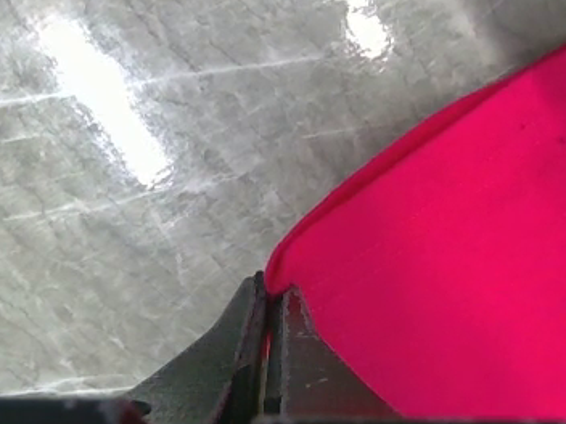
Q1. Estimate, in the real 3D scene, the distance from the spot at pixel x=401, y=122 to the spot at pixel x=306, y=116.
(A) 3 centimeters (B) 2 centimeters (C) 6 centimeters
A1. (A) 3 centimeters

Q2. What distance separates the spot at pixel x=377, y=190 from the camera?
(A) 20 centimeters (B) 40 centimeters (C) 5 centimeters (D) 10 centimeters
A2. (A) 20 centimeters

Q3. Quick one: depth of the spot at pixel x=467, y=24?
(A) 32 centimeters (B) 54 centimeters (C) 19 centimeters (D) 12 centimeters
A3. (C) 19 centimeters

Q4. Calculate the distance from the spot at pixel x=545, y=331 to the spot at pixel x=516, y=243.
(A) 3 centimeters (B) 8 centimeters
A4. (A) 3 centimeters

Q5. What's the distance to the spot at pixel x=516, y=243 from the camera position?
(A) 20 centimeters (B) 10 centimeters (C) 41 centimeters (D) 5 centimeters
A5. (A) 20 centimeters

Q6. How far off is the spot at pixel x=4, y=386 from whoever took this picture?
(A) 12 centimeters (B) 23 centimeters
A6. (B) 23 centimeters

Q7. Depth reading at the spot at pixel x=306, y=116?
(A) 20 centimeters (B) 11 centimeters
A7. (A) 20 centimeters

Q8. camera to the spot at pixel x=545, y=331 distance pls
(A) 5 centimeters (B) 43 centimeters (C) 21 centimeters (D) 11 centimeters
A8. (C) 21 centimeters

